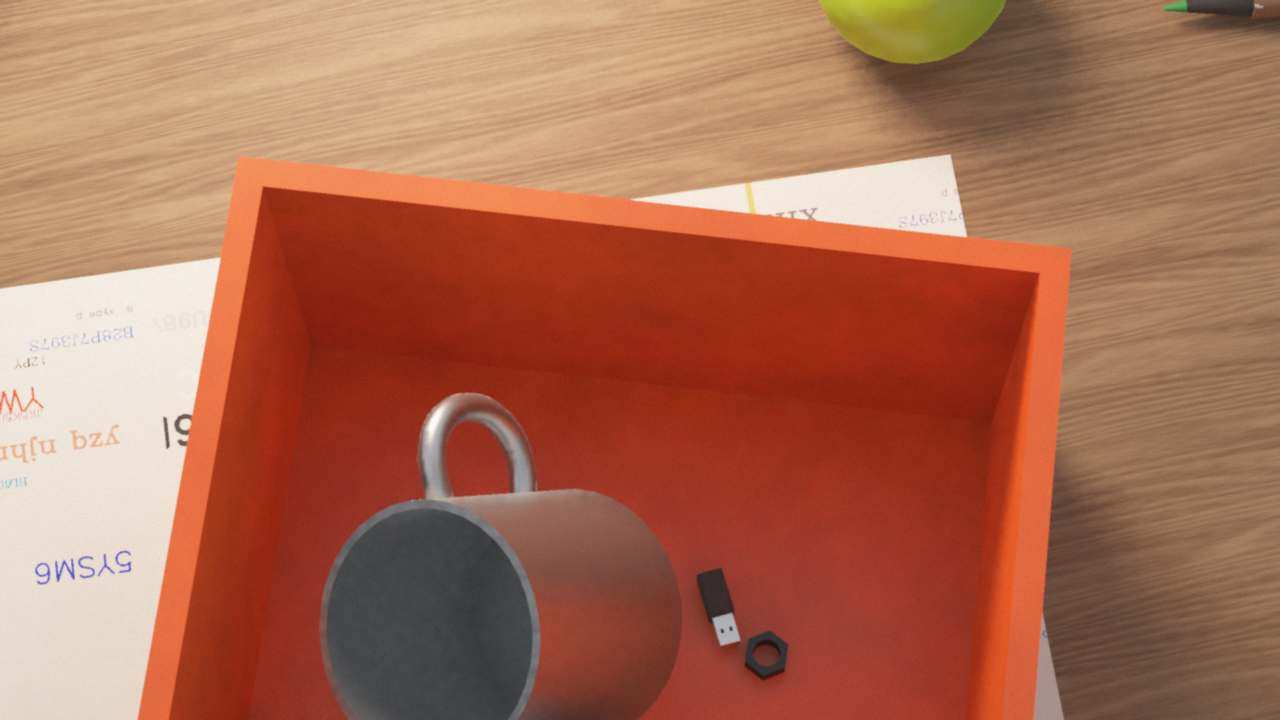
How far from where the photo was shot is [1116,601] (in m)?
1.239

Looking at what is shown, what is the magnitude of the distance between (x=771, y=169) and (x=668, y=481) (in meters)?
0.145

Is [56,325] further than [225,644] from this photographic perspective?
Yes

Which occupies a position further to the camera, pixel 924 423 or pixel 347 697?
pixel 924 423

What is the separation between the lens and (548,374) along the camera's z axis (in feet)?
4.163

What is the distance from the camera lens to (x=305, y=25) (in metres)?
1.326

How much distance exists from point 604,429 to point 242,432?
183mm

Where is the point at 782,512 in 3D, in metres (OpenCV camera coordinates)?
(0.057, 0.061, 1.249)

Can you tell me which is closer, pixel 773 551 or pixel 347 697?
pixel 347 697

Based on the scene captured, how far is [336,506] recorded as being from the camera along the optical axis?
125.0cm

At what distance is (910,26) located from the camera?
126.3cm

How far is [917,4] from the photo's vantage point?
4.123 ft

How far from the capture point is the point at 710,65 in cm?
131.9

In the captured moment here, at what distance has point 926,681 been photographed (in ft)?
4.019

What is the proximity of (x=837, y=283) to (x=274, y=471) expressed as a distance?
24.0cm

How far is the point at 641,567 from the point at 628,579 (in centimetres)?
1.2

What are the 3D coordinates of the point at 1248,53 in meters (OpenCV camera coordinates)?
(0.258, -0.130, 1.320)
